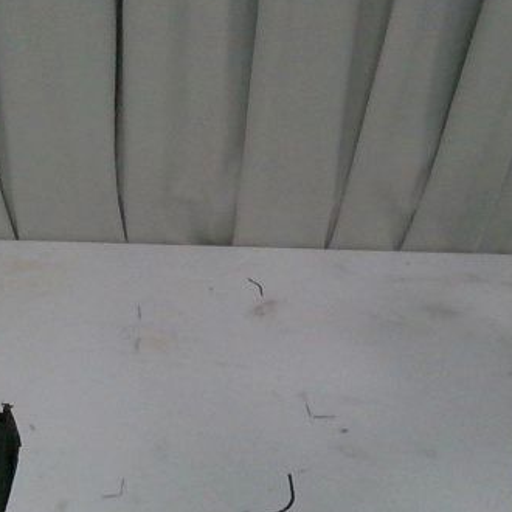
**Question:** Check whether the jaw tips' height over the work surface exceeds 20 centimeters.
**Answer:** Yep.

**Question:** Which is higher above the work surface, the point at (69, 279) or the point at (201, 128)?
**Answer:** The point at (201, 128).

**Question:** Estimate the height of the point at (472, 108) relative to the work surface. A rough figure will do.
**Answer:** Roughly 18 centimeters.

